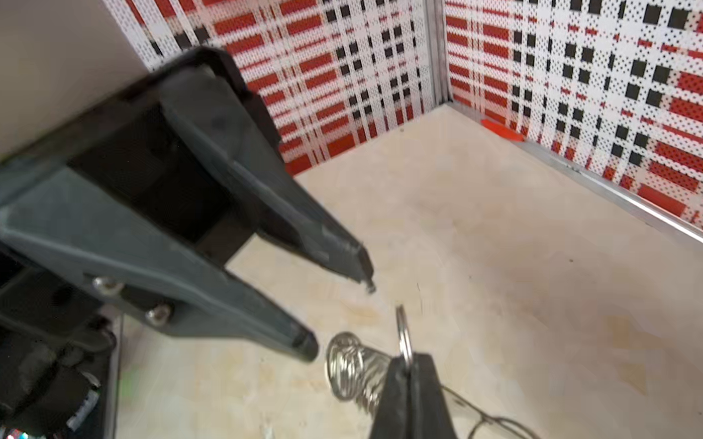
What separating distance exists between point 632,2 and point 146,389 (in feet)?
2.548

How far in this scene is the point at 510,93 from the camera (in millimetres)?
641

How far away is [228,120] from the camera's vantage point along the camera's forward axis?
0.117 m

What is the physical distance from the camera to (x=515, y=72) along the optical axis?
60.3cm

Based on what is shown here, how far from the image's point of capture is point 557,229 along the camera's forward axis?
0.461 meters

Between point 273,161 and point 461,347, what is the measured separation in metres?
0.363

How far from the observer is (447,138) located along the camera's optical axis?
688mm

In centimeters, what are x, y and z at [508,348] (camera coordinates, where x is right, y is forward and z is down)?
(18.4, 37.9, 14.0)

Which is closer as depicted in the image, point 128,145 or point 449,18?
point 128,145

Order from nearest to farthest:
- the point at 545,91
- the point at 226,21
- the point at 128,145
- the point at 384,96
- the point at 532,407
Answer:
1. the point at 128,145
2. the point at 532,407
3. the point at 545,91
4. the point at 226,21
5. the point at 384,96

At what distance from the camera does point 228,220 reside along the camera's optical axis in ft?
0.506

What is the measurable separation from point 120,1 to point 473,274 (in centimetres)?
63.5

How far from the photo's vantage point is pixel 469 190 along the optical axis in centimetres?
56.6

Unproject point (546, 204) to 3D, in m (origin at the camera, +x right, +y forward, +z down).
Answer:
(0.312, 0.496, -0.022)

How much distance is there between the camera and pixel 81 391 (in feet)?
1.526

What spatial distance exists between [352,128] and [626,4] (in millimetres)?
562

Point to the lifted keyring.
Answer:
[404, 335]

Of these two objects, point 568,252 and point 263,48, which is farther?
point 263,48
